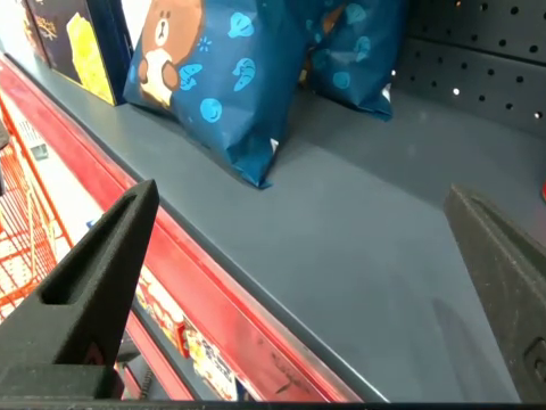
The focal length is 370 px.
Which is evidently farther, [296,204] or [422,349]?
[296,204]

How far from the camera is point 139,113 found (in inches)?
13.96

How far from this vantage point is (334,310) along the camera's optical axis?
197 mm

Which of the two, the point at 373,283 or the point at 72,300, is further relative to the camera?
the point at 373,283

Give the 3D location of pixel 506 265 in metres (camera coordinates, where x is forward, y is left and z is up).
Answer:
(0.090, -0.057, -0.015)

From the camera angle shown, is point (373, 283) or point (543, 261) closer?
point (543, 261)

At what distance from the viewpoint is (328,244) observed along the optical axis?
229mm

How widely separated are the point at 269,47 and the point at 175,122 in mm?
133

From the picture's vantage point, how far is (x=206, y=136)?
28.0 cm

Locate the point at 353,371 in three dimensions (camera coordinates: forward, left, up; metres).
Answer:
(0.174, -0.038, -0.078)

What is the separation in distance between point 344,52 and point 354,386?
0.968 feet

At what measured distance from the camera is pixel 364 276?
0.693ft

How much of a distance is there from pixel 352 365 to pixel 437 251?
3.60 inches

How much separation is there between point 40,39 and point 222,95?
345 mm

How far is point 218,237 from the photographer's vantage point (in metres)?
0.240

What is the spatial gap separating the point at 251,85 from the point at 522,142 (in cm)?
23.9

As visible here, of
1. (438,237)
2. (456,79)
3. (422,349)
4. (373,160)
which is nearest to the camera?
(422,349)

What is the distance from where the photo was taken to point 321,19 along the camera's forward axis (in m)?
0.287

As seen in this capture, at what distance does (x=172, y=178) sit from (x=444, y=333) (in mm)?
209

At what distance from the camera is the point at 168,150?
0.308 meters

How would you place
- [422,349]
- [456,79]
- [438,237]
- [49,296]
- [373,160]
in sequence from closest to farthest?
[49,296] → [422,349] → [438,237] → [373,160] → [456,79]

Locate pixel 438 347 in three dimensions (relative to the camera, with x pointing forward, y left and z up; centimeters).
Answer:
(17.8, -8.0, -6.9)

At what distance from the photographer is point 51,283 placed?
8.0cm
